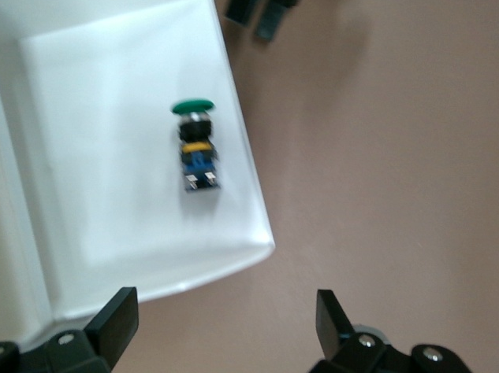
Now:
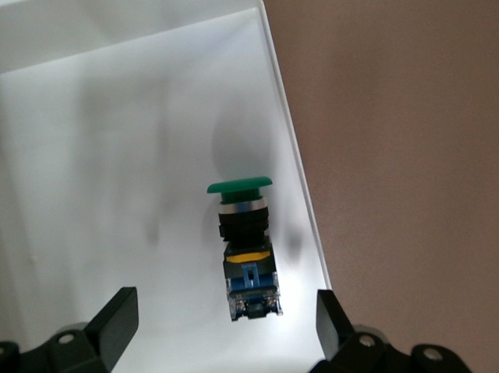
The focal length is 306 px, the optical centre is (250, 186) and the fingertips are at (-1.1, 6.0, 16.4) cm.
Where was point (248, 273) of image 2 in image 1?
[196, 159]
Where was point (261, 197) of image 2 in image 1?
[207, 114]
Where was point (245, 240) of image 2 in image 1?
[195, 139]
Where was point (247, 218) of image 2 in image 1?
[197, 125]
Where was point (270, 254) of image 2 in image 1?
[212, 149]
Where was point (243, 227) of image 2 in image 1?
[193, 131]
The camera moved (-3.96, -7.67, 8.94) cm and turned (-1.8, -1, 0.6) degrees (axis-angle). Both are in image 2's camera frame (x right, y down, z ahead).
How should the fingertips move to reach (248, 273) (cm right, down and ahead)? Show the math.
In image 1: (196, 159)
Lens distortion: small
Corrected for the turn = (196, 159) rotated by (1.8, 1, -0.6) degrees = (201, 150)
Disparity in y = 150 - 273 = -123 px
Pixels from centre = 150 - 186 = -36 px
Depth = (focal length × move down - pixels from centre × move ahead) / disparity = (306 × (-7.67) - (-36) × 8.94) / (-123) = (-2347.02 - (-321.84)) / (-123) = -2025.18 / (-123) = 16.5 cm
Right of the camera = (x - centre x) × depth / focal length = (248 - 250) × 16.5 / 306 = -0.1 cm
Down from the camera = (y - centre y) × depth / focal length = (273 - 186) × 16.5 / 306 = 4.7 cm
From the fingertips = (right, down, depth) - fingertips = (-0.1, 4.7, 16.5) - (-1.1, 6.0, 16.4) = (1.0, -1.3, 0.1) cm
Would closing now pinch that exact spot? maybe
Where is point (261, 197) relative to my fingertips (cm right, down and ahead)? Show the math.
In image 1: (207, 114)
Lens distortion: small
Corrected for the turn = (207, 114) rotated by (1.8, 1, -0.6) degrees = (211, 104)
Disparity in y = 104 - 197 = -93 px
Pixels from centre = 104 - 186 = -82 px
Depth = (focal length × move down - pixels from centre × move ahead) / disparity = (306 × (-7.67) - (-82) × 8.94) / (-93) = (-2347.02 - (-733.08)) / (-93) = -1613.94 / (-93) = 17.4 cm
Right of the camera = (x - centre x) × depth / focal length = (261 - 250) × 17.4 / 306 = 0.6 cm
Down from the camera = (y - centre y) × depth / focal length = (197 - 186) × 17.4 / 306 = 0.6 cm
From the fingertips = (right, down, depth) - fingertips = (0.6, 0.6, 17.4) - (-1.1, 6.0, 16.4) = (1.7, -5.4, 1.0) cm
Would closing now pinch that exact spot? no
